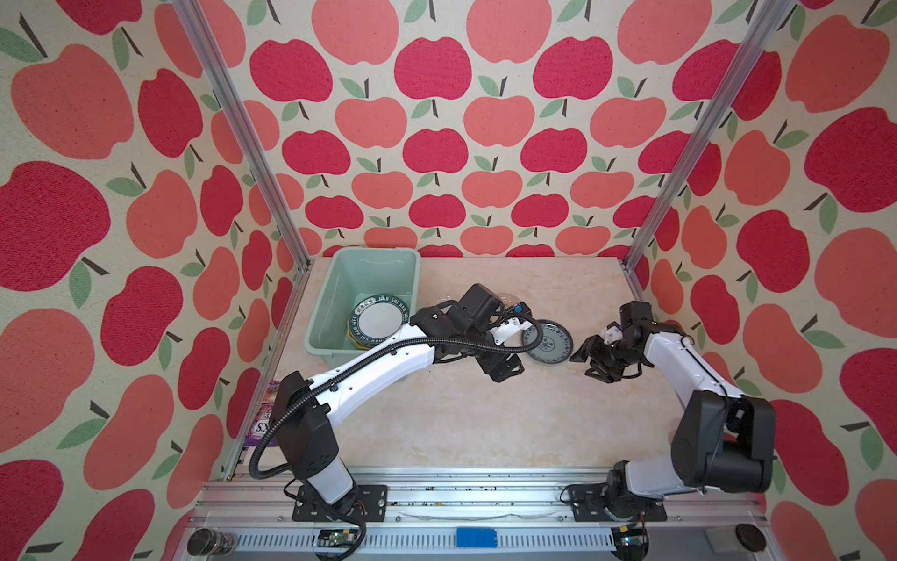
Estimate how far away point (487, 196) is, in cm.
108.2
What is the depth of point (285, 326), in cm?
111.8
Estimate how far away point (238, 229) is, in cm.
89.8
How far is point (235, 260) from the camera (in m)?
0.889
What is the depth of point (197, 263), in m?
0.750
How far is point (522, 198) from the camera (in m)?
1.094
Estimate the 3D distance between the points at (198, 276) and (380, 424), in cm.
53.9
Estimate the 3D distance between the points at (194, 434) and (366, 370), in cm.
54.0
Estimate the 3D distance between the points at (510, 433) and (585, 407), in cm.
21.4
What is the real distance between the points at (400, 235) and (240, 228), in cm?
48.0
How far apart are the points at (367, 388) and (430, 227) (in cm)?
78.7
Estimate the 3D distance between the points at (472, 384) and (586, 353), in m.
0.315
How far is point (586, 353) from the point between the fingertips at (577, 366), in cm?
10.2
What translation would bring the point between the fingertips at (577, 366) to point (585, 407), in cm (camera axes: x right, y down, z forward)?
2.7, 11.2, 1.6
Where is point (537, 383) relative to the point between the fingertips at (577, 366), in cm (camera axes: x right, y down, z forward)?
-8.5, 6.1, 6.7
